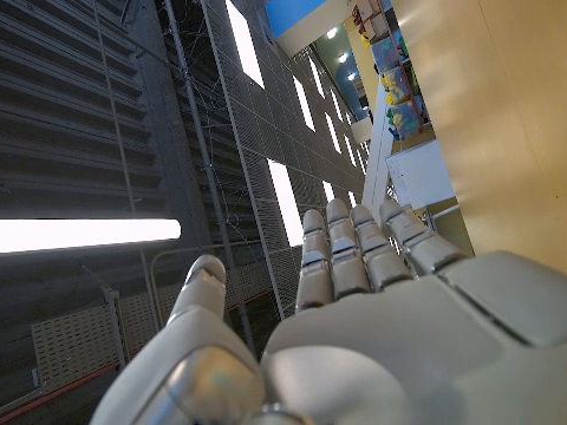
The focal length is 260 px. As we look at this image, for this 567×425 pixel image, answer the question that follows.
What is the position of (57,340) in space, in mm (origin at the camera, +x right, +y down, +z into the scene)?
(-1183, 618, 1328)

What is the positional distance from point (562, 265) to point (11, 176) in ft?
8.364

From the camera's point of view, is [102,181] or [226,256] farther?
[226,256]

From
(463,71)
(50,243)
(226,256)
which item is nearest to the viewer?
(463,71)

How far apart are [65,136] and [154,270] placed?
1.182 metres

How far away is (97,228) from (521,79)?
72.09 inches

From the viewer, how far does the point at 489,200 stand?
0.710m

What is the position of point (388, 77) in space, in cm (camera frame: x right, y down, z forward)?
(172.7, -204.4, 446.6)

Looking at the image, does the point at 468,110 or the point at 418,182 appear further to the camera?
the point at 418,182

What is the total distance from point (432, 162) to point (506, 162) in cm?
509.9

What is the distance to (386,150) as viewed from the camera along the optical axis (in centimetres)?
496.8

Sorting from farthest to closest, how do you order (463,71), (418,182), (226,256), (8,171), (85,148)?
(418,182) > (226,256) > (85,148) > (8,171) > (463,71)

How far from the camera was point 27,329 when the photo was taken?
130.9 centimetres

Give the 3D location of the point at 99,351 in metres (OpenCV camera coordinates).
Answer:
(-1.064, 0.741, 1.470)

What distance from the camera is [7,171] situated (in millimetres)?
1673

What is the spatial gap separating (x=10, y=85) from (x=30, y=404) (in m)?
1.934

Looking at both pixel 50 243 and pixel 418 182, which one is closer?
pixel 50 243

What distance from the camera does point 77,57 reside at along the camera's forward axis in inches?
93.68

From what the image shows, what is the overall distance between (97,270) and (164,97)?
2.241 meters

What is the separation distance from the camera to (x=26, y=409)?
3.815 feet

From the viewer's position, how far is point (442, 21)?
0.683m

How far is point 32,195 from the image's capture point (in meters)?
1.735

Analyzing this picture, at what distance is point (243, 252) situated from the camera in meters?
3.288
